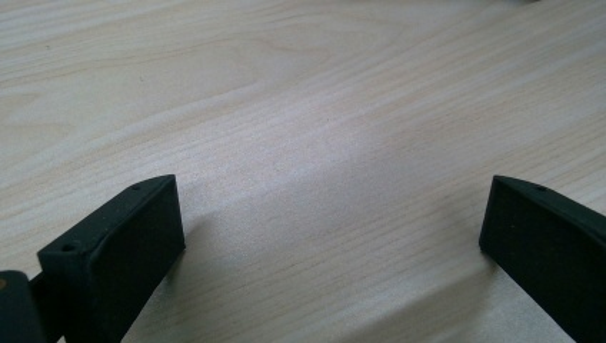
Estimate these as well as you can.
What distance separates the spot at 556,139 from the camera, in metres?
0.141 metres
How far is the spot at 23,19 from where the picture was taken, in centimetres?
17.4 centimetres
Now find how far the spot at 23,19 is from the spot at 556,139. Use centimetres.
28.5 centimetres
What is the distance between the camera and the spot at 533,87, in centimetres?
15.5 centimetres
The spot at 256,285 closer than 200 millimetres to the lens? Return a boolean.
true
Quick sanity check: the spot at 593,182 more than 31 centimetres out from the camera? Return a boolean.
false
